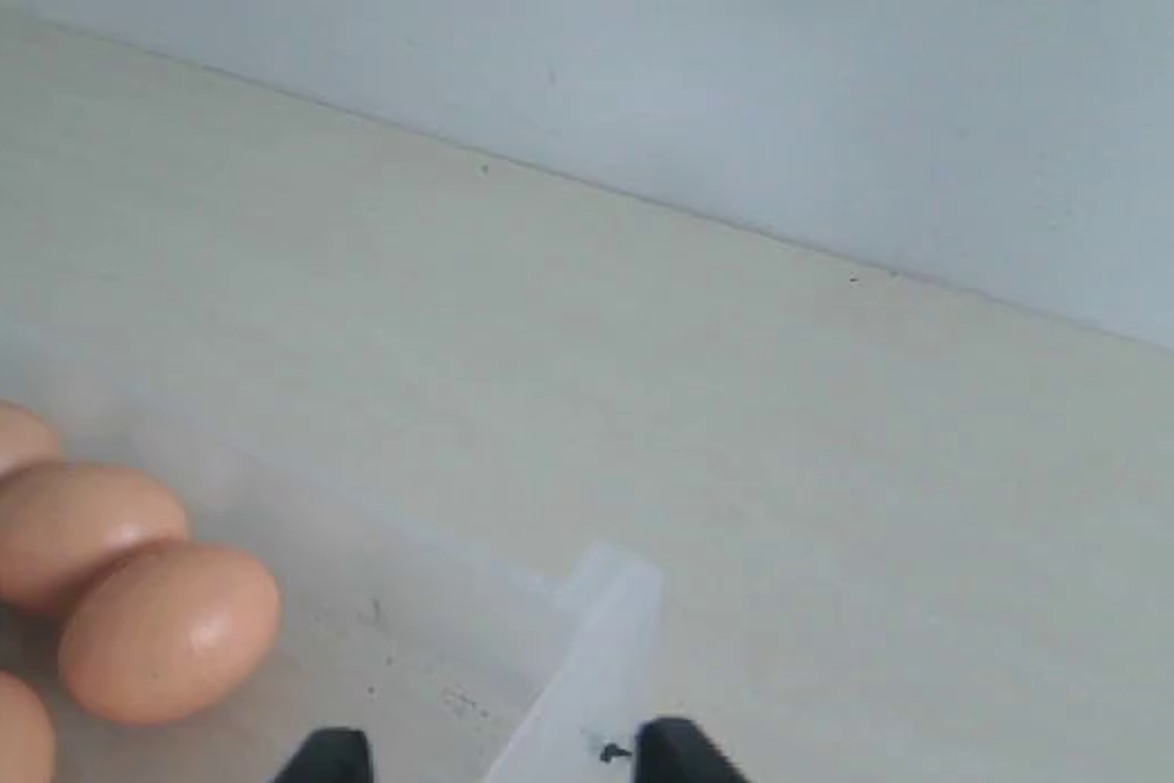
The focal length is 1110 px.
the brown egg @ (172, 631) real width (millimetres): 57
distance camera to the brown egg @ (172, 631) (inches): 11
